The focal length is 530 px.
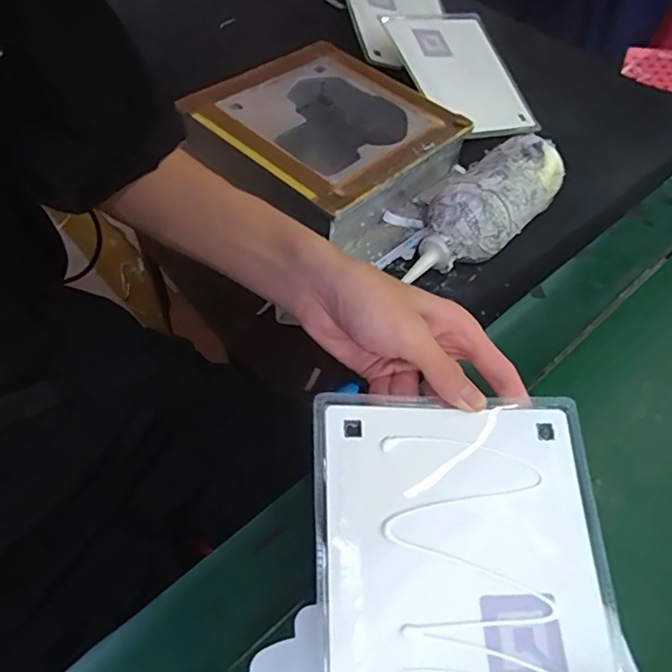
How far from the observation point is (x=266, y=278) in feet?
1.112

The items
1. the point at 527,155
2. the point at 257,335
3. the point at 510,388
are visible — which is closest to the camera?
the point at 510,388

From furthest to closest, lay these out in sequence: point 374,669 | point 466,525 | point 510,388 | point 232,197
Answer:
point 232,197 > point 510,388 > point 466,525 > point 374,669

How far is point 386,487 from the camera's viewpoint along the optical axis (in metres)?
0.285

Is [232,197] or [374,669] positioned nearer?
[374,669]

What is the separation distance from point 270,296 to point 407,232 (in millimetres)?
211

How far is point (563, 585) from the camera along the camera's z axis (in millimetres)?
277

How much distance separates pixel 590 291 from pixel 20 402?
0.477 metres

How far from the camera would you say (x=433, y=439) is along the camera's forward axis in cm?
29.9

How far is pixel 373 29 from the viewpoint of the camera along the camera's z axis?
62.2cm

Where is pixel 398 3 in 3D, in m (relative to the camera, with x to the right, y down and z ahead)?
(0.078, -0.416, 0.669)

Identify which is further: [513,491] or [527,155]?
[527,155]

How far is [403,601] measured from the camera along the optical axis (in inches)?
10.32

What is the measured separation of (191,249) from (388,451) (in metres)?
0.199

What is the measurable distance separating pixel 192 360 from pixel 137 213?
0.221 meters

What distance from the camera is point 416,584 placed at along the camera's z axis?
26.6 cm

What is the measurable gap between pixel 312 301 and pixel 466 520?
15.0cm

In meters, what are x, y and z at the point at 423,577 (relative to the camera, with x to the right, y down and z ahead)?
(0.044, 0.121, 0.268)

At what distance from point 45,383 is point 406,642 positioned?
35.0 cm

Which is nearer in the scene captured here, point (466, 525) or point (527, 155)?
point (466, 525)

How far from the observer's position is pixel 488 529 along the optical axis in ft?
0.927

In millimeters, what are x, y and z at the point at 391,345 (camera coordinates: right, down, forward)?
(31, 5, 297)

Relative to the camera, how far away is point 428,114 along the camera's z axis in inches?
20.62
